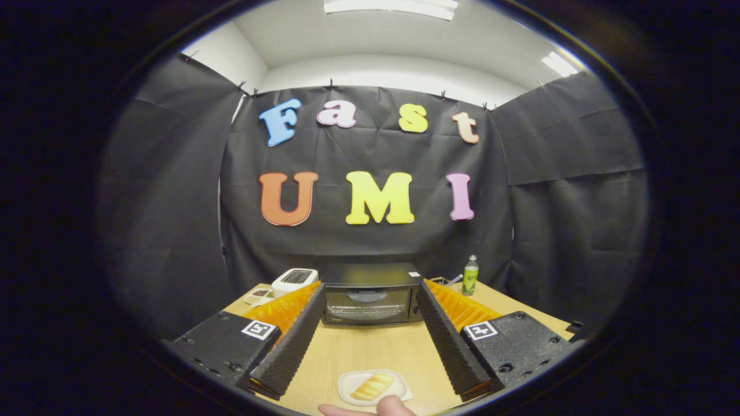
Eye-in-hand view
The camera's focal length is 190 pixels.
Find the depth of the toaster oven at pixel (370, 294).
Roughly 45.4 centimeters.
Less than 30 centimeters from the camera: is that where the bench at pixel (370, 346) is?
no
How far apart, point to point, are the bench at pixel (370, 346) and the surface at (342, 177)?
Somewhere around 83.6 centimeters.
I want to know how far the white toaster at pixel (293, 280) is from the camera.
Maybe 53.6 centimeters.
